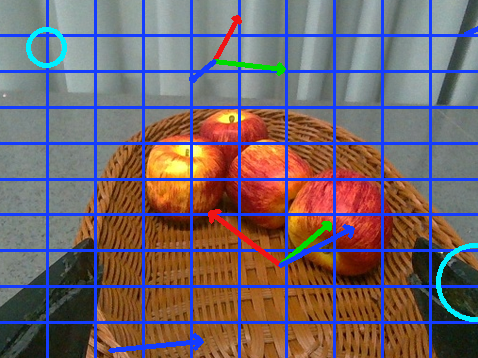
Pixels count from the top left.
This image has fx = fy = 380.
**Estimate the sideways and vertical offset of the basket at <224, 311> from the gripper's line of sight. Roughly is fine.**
left 0 cm, then down 14 cm

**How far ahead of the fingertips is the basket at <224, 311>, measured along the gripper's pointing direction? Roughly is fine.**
approximately 9 cm

